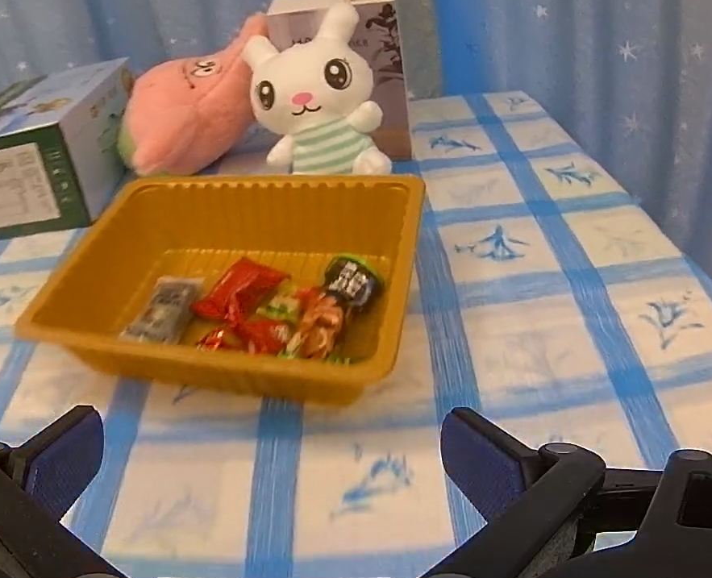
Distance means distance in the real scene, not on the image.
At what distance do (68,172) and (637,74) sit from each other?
0.74m

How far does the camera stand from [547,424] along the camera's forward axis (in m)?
0.36

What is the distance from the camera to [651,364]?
1.278ft

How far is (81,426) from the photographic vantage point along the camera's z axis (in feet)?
0.36

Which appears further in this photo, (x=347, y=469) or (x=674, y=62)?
(x=674, y=62)

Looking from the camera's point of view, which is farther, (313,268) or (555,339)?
(313,268)

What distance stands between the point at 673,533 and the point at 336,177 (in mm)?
450

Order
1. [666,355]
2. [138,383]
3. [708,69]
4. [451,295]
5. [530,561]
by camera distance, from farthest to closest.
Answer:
[708,69] > [451,295] > [138,383] > [666,355] > [530,561]

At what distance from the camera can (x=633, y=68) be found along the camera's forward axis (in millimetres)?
739

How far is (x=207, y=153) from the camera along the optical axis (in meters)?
0.66

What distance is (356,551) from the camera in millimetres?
311

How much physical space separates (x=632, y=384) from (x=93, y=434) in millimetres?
361

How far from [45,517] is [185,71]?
66.9 cm

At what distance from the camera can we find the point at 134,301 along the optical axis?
0.50m

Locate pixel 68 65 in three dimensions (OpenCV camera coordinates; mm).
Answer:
(-464, -370, 863)

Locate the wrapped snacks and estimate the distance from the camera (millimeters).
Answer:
(266, 310), 456 millimeters

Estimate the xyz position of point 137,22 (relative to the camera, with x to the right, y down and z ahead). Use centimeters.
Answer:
(-33.9, -42.7, 85.2)

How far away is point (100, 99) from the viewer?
66.3 cm

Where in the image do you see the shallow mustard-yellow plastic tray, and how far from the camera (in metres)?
(258, 201), 0.513 metres
